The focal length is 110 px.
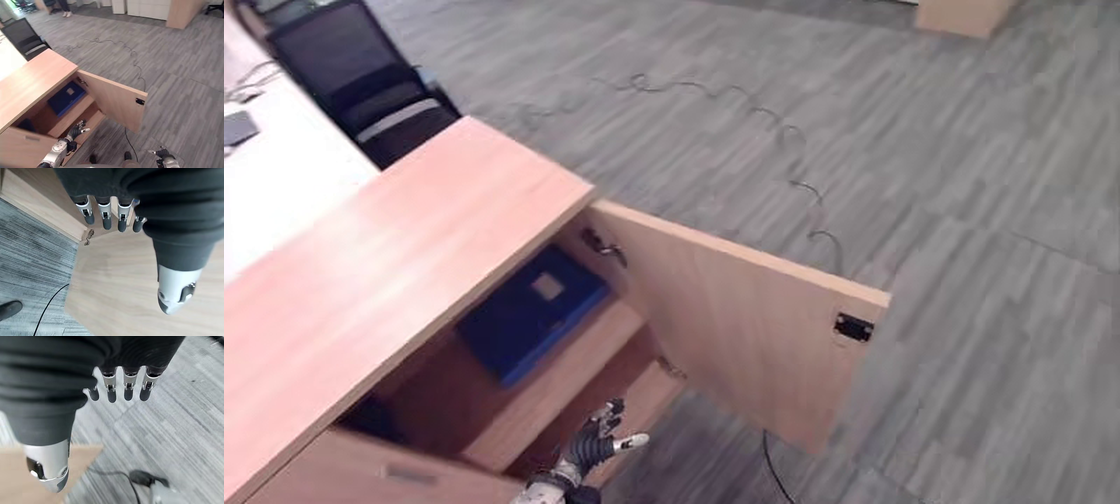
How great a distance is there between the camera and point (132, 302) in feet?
1.160

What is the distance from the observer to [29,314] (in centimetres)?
57.8

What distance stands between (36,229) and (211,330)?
81.5cm

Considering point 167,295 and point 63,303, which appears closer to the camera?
point 167,295

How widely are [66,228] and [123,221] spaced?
1.992 ft

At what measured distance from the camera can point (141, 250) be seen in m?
0.377

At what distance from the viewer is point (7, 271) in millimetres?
528

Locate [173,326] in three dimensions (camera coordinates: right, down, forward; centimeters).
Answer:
(14.3, 16.3, 26.5)

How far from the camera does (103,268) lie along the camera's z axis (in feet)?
1.597

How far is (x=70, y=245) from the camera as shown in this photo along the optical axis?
0.755 m

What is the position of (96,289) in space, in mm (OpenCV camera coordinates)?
(-78, 138, 482)

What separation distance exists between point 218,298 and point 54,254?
2.462 feet

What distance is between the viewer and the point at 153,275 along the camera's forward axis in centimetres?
32.7

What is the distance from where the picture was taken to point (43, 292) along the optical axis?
0.630 m

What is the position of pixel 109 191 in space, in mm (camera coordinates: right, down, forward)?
(-4, -44, 72)

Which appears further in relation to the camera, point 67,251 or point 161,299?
point 67,251

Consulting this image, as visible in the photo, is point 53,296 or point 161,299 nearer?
point 161,299

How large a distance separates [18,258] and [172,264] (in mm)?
720

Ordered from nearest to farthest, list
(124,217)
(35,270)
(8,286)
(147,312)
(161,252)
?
(161,252) < (124,217) < (147,312) < (8,286) < (35,270)

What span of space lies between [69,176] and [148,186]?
4.8cm

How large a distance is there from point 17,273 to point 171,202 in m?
0.727

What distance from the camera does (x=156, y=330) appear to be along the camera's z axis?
0.290 m

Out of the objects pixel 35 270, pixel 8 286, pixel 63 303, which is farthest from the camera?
pixel 63 303
